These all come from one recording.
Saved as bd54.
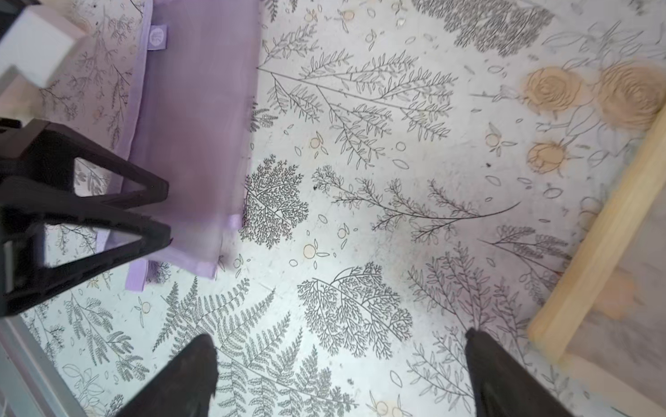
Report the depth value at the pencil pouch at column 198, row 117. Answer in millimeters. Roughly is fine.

259 mm.

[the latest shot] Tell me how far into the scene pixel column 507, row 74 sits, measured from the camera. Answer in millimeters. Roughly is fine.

186 mm.

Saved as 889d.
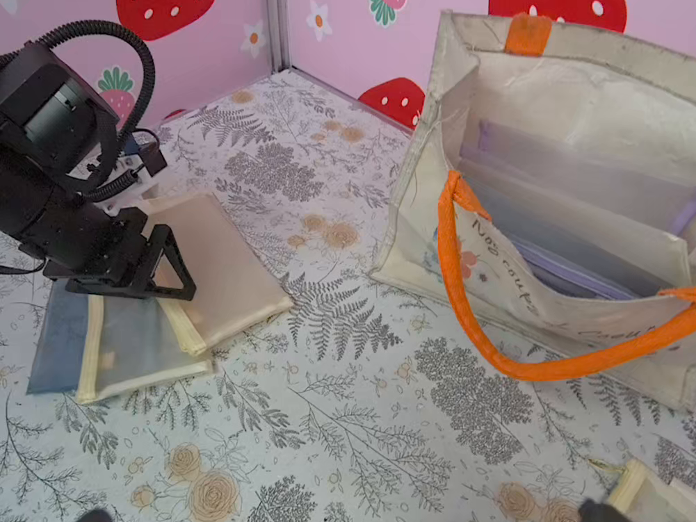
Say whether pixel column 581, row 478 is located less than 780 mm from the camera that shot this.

Yep.

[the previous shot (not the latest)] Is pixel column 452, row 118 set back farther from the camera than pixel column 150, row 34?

Nope.

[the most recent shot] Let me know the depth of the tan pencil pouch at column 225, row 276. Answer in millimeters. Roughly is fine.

539 mm.

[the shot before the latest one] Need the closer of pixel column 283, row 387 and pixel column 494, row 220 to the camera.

Pixel column 494, row 220.

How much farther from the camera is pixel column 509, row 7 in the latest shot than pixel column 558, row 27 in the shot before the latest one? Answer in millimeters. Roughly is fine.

418 mm.

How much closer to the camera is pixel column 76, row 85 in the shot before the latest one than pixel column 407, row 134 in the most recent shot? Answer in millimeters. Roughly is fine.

442 mm.

